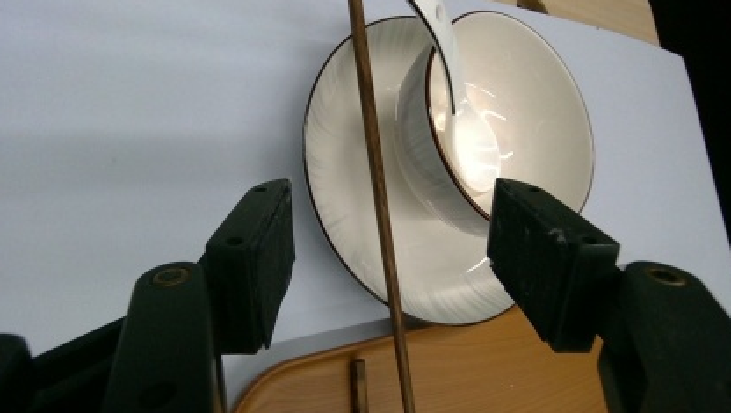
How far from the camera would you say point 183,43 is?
Depth: 18.8 cm.

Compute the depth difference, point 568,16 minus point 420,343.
Approximately 16.4 cm.

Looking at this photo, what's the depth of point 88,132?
It's roughly 16.1 cm from the lens.

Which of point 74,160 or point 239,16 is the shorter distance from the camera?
Point 74,160 is nearer the lens.

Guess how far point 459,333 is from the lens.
Point 459,333 sits about 23.0 cm away.

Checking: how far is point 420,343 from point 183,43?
About 20.2 cm, straight-line.

